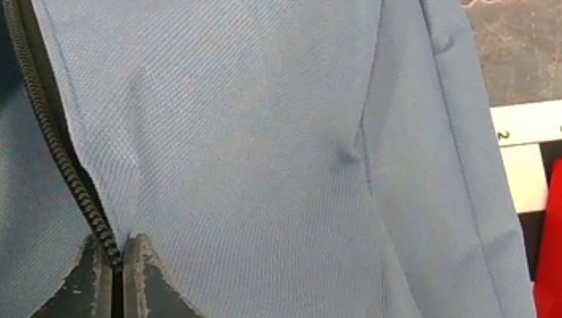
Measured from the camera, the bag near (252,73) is 0.251 m away.
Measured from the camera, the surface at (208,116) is 0.239 m away.
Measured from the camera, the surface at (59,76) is 0.208 m away.
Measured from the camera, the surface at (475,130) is 0.315 m away.
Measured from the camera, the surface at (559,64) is 0.424 m away.
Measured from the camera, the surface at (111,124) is 0.217 m away.
